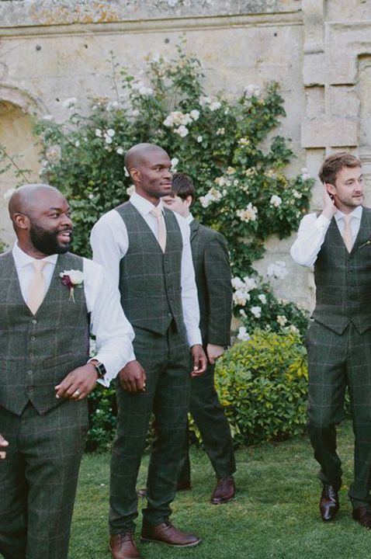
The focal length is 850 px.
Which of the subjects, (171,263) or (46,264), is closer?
(46,264)

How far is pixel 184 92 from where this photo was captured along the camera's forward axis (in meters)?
8.25

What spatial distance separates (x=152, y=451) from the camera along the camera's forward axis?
4.49 metres

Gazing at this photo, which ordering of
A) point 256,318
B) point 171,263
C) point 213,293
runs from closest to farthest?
point 171,263 → point 213,293 → point 256,318

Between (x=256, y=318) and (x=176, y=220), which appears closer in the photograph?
(x=176, y=220)

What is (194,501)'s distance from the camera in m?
5.32

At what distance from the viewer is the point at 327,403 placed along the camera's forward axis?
4613mm

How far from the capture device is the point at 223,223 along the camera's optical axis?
8133 mm

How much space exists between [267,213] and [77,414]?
190 inches

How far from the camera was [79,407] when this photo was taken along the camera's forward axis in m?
3.47

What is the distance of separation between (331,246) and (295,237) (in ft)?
11.7

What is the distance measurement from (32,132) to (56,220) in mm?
5425

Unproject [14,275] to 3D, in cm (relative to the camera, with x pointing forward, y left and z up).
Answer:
(341, 68, 2)

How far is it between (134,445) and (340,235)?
156 centimetres

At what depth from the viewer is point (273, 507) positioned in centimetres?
510

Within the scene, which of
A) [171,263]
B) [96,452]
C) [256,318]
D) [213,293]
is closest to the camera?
[171,263]

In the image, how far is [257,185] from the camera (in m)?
8.04

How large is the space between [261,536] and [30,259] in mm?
2156

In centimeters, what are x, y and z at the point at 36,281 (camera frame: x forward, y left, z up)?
(341, 60, -1)

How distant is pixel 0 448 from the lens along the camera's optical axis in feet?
11.0

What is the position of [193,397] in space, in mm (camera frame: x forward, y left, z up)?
(5227, -50, -721)

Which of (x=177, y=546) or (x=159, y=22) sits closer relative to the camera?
(x=177, y=546)

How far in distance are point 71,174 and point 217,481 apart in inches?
157
